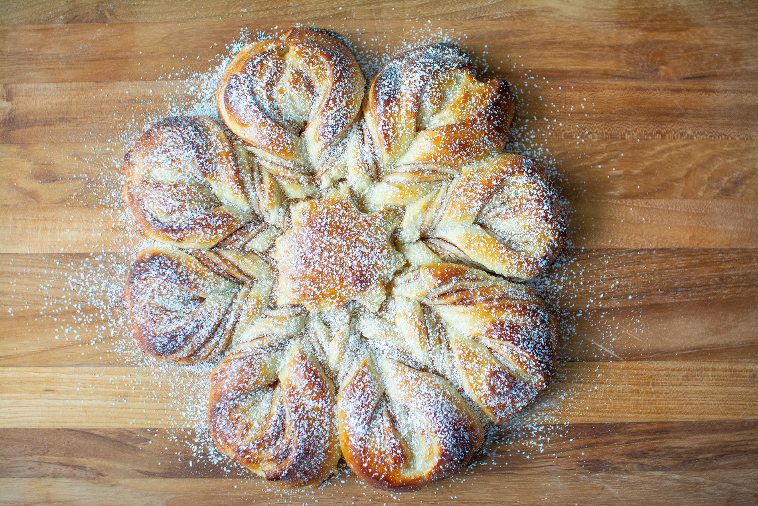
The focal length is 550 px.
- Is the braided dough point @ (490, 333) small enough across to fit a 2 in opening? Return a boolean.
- False
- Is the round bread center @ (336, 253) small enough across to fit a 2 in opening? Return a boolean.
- False
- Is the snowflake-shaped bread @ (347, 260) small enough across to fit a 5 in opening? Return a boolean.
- False
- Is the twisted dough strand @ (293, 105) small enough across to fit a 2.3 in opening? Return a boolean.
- False
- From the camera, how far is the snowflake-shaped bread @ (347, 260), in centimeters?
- 34.5 cm
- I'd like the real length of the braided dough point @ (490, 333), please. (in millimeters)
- 106 mm
